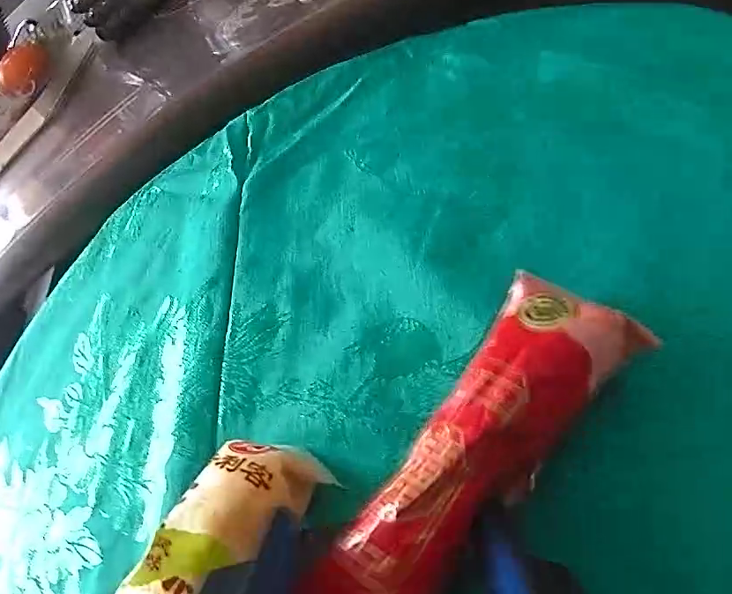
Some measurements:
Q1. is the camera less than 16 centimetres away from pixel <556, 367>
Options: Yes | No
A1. Yes

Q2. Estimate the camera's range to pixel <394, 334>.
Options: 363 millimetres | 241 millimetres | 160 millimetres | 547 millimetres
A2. 160 millimetres

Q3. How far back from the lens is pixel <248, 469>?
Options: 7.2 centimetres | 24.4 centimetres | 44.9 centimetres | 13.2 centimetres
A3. 13.2 centimetres

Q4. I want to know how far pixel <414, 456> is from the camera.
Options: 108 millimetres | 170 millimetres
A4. 108 millimetres

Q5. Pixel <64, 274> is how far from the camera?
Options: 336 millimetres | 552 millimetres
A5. 336 millimetres

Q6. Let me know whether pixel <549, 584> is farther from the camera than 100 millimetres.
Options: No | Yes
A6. No

